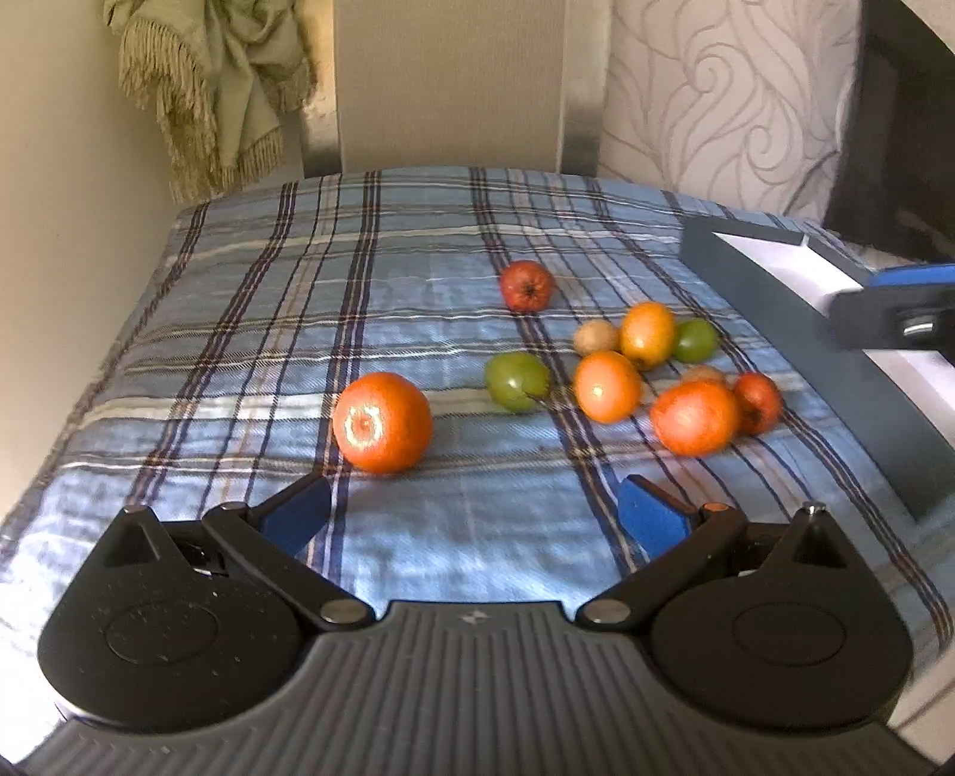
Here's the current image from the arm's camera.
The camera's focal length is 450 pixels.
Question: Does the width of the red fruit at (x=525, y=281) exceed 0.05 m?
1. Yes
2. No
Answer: 2

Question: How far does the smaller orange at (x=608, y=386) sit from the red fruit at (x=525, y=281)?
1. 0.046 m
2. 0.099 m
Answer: 2

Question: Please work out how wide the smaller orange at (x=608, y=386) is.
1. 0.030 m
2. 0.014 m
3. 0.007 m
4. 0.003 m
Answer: 1

